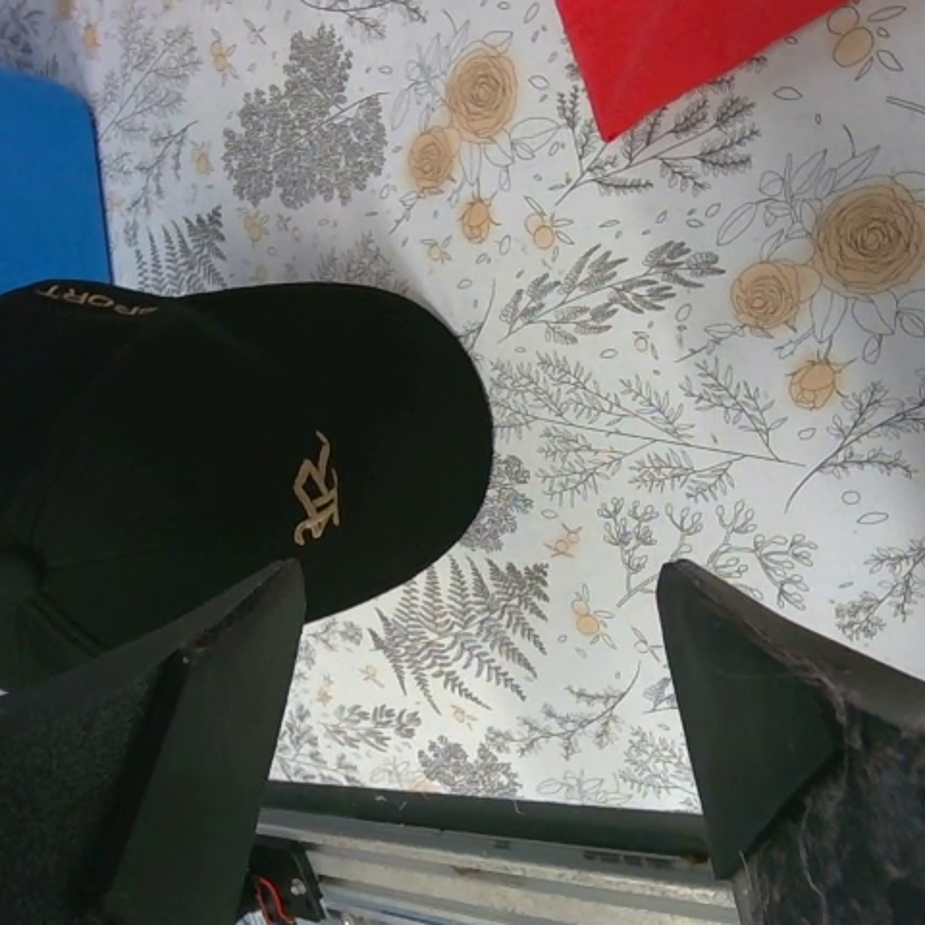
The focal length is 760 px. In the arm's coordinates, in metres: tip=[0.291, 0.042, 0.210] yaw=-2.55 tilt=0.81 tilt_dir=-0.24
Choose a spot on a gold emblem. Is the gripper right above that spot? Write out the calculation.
Gold emblem: at (313, 488)
Spot straight below the gripper: (773, 391)
Error right in the image ≈ -0.148 m
Error up in the image ≈ -0.038 m
Image right, in the arm's axes = (cos(yaw), sin(yaw)) = (cos(-2.55), sin(-2.55)) = (-0.830, -0.558)
Image up, in the arm's axes = (-sin(yaw), cos(yaw)) = (0.558, -0.830)
Move = error right * image right + error up * image up = -0.148 * (-0.830, -0.558) + (-0.038) * (0.558, -0.830) = (0.102, 0.114) m
Target = tip + move = (0.291, 0.042) + (0.102, 0.114) = (0.393, 0.156) m
Length of the move = sqrt(0.102^2 + 0.114^2) = 0.153 m
Lined up (within 0.02 m)? 0.153 >= 0.02, so no
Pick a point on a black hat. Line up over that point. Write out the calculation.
Black hat: at (151, 463)
Spot straight below the gripper: (773, 391)
Error right in the image ≈ -0.158 m
Error up in the image ≈ -0.013 m
Image right, in the arm's axes = (cos(yaw), sin(yaw)) = (cos(-2.55), sin(-2.55)) = (-0.830, -0.558)
Image up, in the arm's axes = (-sin(yaw), cos(yaw)) = (0.558, -0.830)
Move = error right * image right + error up * image up = -0.158 * (-0.830, -0.558) + (-0.013) * (0.558, -0.830) = (0.124, 0.099) m
Target = tip + move = (0.291, 0.042) + (0.124, 0.099) = (0.415, 0.141) m
Length of the move = sqrt(0.124^2 + 0.099^2) = 0.159 m
Lined up to begin with (within 0.02 m)? 0.159 >= 0.02, so no
